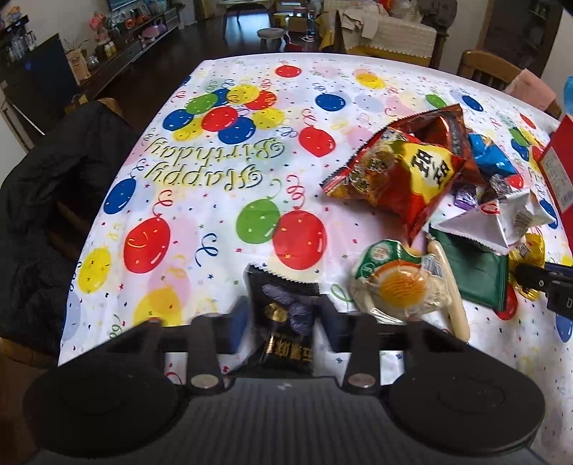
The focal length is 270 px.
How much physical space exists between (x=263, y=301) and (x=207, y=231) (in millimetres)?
89

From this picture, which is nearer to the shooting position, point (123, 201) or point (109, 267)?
point (109, 267)

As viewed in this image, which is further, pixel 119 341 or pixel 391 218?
pixel 391 218

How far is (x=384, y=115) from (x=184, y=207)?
251mm

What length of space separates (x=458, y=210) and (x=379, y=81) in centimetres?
24.9

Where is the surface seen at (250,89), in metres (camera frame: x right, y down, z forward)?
(-0.045, -0.200, 0.319)

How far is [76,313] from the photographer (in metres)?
0.166

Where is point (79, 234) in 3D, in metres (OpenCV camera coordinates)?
(-0.343, -0.007, 0.356)

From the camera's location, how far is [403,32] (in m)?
1.228

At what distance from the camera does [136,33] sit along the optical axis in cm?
197.7

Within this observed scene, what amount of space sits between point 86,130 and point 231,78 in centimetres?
24.3

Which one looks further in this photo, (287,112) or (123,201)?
(287,112)

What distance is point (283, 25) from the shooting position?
2.444 m

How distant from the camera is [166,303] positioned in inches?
6.85

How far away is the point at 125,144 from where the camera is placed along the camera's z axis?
37.5 cm

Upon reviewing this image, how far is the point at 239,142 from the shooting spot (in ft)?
0.847

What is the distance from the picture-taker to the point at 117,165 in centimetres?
35.4

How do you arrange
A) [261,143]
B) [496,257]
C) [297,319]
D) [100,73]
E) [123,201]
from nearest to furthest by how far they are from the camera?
[297,319]
[496,257]
[123,201]
[261,143]
[100,73]

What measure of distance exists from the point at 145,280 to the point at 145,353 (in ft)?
0.423

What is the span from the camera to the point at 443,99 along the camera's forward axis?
0.322 meters

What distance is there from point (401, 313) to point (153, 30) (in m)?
3.628

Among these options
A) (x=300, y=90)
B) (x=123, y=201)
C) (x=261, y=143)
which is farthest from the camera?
(x=300, y=90)

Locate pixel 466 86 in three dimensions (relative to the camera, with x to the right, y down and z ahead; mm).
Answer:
(351, -293, 364)
